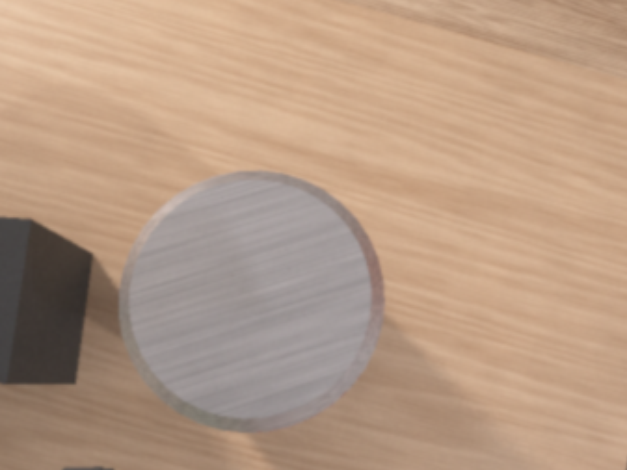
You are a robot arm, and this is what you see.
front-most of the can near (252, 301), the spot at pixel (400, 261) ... the can near (252, 301)
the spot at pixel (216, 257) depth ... 19.8cm
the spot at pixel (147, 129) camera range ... 32.4cm
